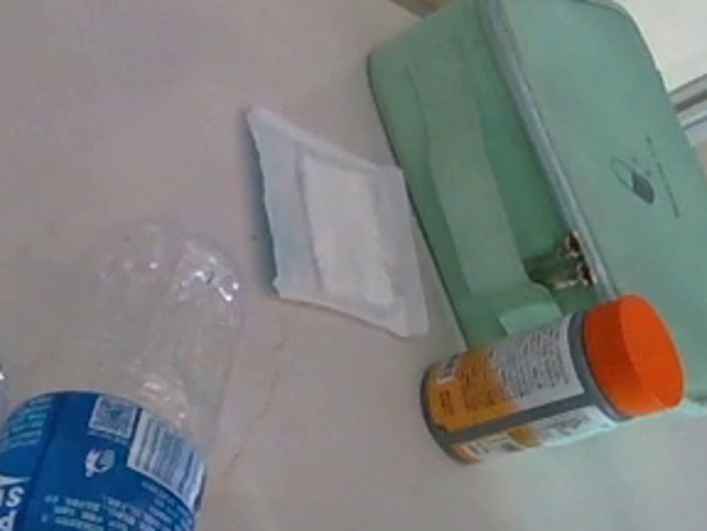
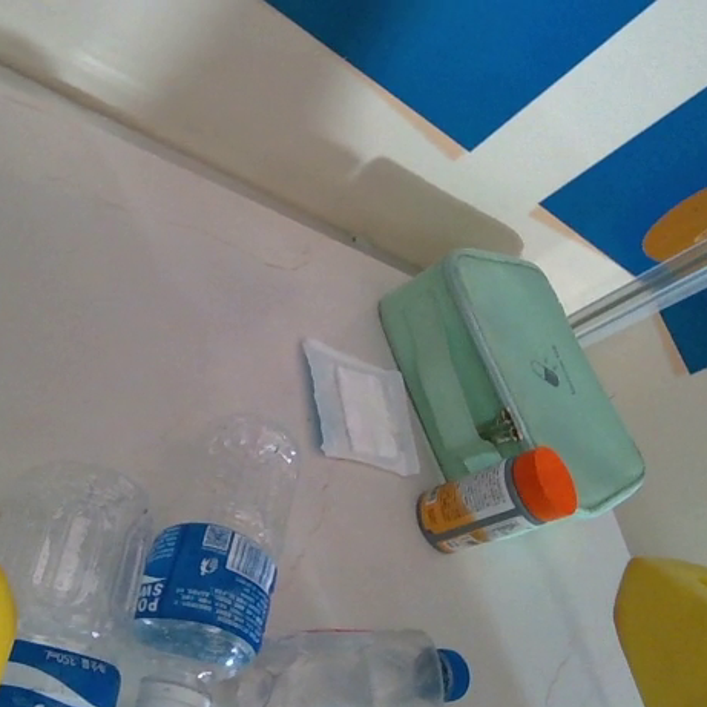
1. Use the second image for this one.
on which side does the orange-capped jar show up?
right
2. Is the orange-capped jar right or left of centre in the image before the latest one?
right
